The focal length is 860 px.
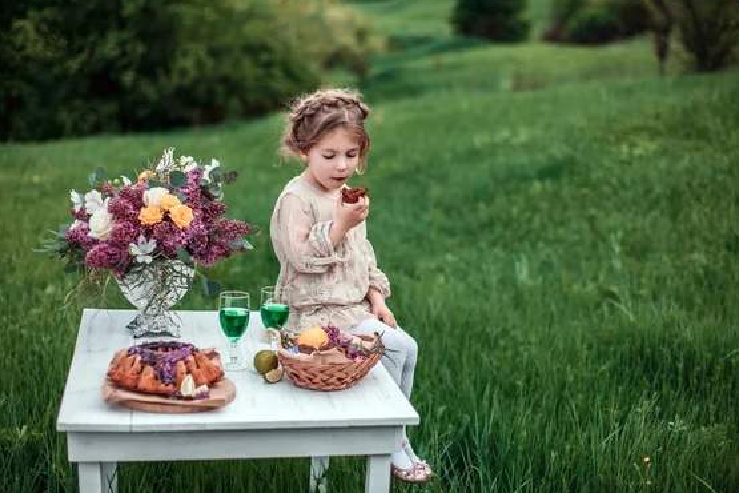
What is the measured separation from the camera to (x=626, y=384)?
4212 mm

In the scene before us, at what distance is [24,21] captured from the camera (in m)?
8.96

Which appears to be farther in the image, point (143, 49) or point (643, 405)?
point (143, 49)

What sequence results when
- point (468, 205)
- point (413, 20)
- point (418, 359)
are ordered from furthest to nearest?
point (413, 20) → point (468, 205) → point (418, 359)

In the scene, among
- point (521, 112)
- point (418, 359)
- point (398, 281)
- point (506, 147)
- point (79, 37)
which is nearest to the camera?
point (418, 359)

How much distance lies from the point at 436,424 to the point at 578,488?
73 cm

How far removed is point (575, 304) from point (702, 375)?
1311 millimetres

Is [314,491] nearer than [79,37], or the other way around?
[314,491]

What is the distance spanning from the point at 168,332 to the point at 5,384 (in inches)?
46.5

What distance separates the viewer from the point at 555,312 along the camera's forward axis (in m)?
5.30

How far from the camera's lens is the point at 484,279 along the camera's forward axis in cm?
625

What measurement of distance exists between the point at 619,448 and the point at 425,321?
73.3 inches

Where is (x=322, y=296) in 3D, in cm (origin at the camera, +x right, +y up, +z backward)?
(-18, -19, -328)

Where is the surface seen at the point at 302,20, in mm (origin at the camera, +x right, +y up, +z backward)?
(-1868, 6335, -24235)

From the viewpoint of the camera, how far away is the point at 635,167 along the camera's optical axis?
8.02 m

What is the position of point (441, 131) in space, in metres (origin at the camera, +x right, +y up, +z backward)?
(1.05, 1.69, -12.61)

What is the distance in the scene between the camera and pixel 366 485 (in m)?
2.62

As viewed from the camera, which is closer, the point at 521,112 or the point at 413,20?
the point at 521,112

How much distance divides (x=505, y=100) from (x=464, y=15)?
2023 centimetres

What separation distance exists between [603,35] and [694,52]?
17041 mm

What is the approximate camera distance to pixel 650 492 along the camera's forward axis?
128 inches

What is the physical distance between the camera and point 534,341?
4.75 meters

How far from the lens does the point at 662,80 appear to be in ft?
40.7
